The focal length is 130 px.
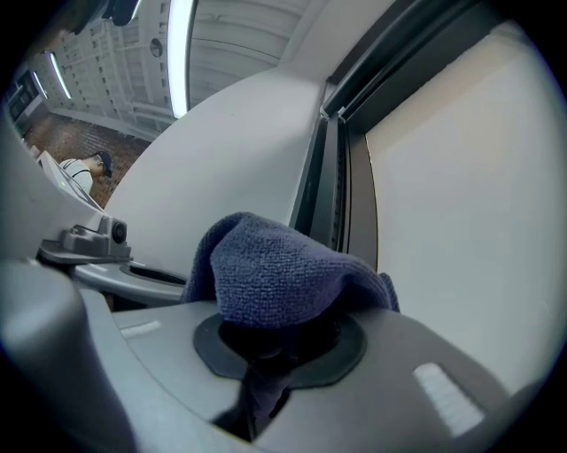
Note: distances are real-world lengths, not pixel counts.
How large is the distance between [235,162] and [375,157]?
24.6cm

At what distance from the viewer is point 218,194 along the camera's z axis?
0.178m

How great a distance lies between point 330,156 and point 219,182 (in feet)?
0.561

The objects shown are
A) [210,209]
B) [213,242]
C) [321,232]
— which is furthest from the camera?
[210,209]

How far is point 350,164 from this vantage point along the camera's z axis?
0.174 meters

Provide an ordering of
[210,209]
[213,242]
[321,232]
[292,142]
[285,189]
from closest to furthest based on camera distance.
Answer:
[213,242] → [321,232] → [210,209] → [285,189] → [292,142]

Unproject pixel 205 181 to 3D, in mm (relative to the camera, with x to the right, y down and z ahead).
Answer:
(-113, -62, 175)

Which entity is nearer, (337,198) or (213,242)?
(213,242)

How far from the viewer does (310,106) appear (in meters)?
0.379

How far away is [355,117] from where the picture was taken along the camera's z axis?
0.657 feet

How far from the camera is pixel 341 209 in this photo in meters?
0.142

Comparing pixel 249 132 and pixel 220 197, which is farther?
pixel 249 132

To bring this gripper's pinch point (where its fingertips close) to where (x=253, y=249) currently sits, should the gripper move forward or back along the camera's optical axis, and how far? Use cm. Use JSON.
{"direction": "back", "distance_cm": 4.0}

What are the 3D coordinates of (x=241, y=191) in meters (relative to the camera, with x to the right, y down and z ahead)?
(-0.063, -0.049, 0.193)

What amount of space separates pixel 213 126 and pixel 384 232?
0.335m

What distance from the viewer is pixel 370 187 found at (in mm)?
177

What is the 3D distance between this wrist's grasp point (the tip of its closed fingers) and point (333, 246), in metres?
0.066

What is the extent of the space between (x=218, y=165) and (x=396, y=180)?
264mm

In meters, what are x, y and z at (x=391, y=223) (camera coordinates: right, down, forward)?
(0.133, -0.001, 0.140)

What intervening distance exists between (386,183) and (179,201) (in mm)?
293

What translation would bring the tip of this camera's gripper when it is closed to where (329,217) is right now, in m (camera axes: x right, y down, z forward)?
(0.056, -0.060, 0.033)

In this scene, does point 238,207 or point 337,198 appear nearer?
point 337,198

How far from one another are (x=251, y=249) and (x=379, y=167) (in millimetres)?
235

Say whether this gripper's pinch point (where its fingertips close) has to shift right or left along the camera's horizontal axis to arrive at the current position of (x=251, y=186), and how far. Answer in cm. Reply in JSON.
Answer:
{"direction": "left", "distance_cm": 4.4}

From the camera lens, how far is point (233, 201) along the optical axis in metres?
0.184

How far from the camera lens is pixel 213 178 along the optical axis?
0.593 ft

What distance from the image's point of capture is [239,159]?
209 mm
